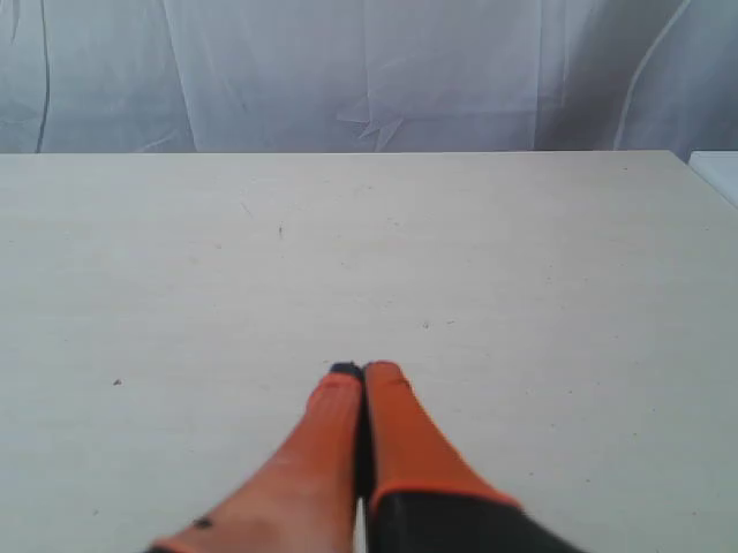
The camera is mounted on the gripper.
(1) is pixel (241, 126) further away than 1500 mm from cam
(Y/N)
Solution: N
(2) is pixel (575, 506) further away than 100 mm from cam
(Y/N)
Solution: Y
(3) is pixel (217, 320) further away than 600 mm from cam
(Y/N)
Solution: N
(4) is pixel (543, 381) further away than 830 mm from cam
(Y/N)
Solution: N
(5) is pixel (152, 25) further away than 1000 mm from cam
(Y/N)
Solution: N
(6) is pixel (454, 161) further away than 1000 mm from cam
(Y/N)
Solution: N
